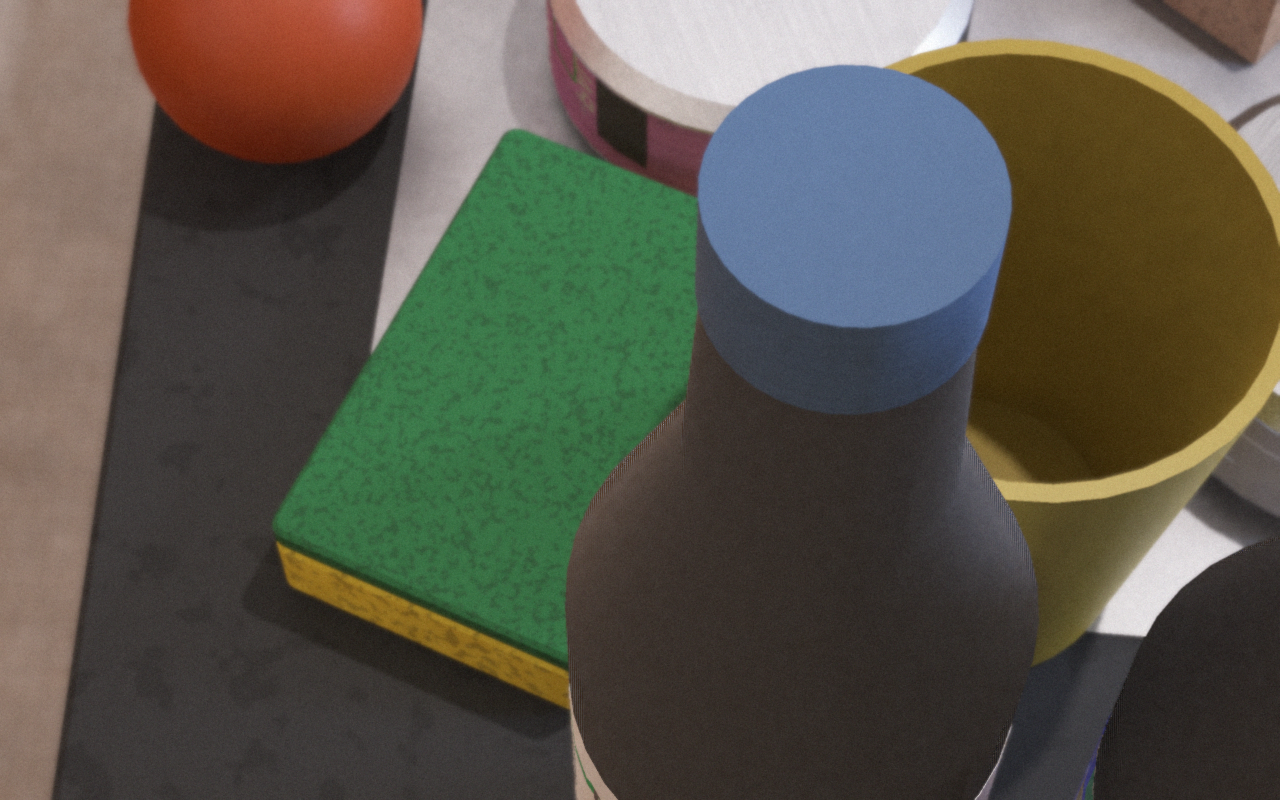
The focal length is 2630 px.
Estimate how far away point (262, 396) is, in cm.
50.4
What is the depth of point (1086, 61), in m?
0.423
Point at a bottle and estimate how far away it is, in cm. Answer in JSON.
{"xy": [815, 478], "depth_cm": 27.2}
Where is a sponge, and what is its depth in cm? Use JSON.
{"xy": [501, 411], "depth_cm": 47.4}
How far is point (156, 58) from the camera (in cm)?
49.4
